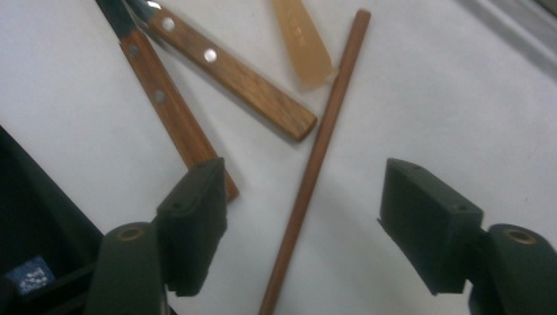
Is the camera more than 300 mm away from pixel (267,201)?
No.

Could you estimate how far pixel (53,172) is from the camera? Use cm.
15.0 cm.

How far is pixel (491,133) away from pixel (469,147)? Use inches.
0.5 in.

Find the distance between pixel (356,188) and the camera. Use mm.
144 mm.

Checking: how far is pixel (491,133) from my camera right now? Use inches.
5.6 in.

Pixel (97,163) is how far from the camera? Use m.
0.150 m.

